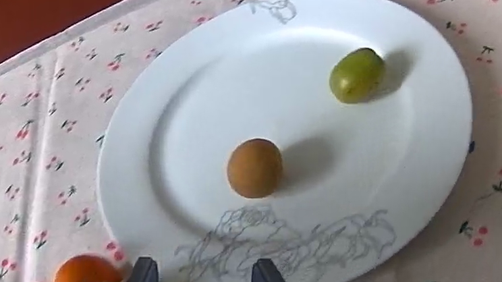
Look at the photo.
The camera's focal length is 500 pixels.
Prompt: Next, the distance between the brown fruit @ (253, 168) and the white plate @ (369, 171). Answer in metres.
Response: The distance separating the brown fruit @ (253, 168) and the white plate @ (369, 171) is roughly 0.054 metres.

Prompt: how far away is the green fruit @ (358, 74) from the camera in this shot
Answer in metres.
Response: The distance between the lens and the green fruit @ (358, 74) is 0.238 metres.

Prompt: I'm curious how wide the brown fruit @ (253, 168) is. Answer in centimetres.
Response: Width-wise, the brown fruit @ (253, 168) comes in at 2.6 centimetres.

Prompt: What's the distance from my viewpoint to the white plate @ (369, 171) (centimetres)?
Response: Measured from the camera, the white plate @ (369, 171) is 22.3 centimetres away.

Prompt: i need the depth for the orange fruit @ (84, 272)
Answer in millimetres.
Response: The z-distance from the camera to the orange fruit @ (84, 272) is 230 millimetres.

